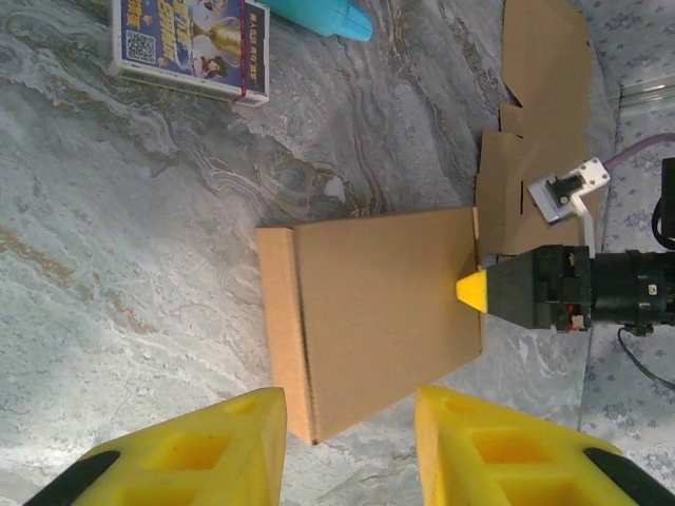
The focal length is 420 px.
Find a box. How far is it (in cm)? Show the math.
Location: (205, 47)
Opposite edges: (112, 51), (268, 53)
Size in the image = √((268 − 112)² + (53 − 51)²) = 156 px
Physical size ≈ 9.0 cm
Depth = focal length × physical size / size in the image = 420 × 9.0 / 156 = 24.2 cm
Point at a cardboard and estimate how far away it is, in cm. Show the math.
Location: (369, 324)
Opposite edges: (364, 218), (384, 407)
Size in the image = √((384 − 364)² + (407 − 218)²) = 190 px
Physical size ≈ 13.9 cm
Depth = focal length × physical size / size in the image = 420 × 13.9 / 190 = 30.7 cm
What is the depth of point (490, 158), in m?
0.455
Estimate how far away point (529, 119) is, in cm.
52.1
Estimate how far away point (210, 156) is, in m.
0.256
